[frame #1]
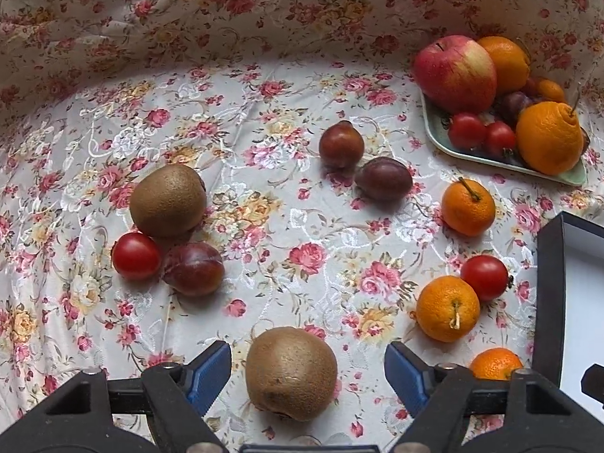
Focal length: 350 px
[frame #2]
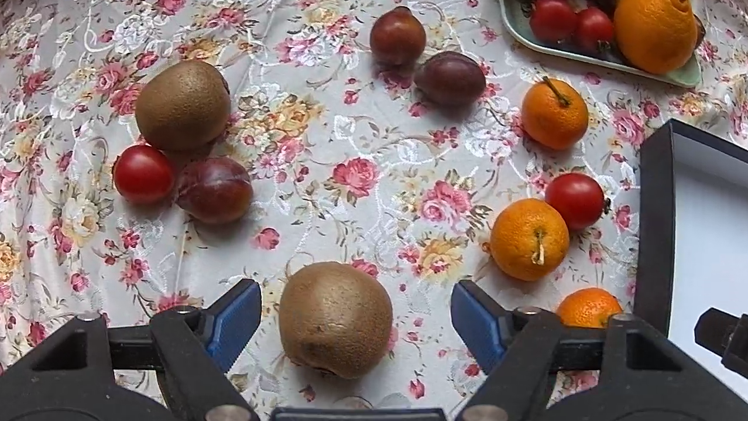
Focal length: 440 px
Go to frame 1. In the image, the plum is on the left.
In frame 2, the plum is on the left.
